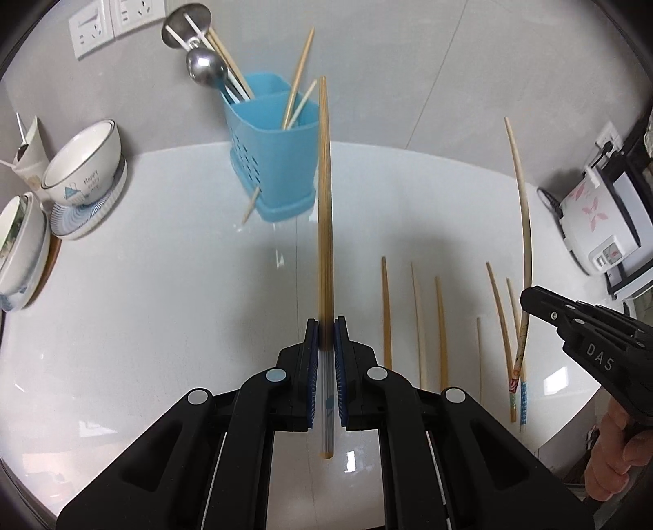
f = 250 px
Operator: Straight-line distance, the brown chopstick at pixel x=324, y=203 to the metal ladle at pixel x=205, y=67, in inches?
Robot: 9.2 inches.
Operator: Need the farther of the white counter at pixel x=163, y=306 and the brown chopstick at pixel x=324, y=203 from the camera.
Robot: The white counter.
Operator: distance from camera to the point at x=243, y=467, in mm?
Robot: 42 millimeters.
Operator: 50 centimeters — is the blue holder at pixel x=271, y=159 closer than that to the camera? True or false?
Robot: True.
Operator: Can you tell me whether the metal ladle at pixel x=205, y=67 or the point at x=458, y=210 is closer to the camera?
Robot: The metal ladle at pixel x=205, y=67.
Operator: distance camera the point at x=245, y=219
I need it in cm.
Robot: 30.2 centimeters.
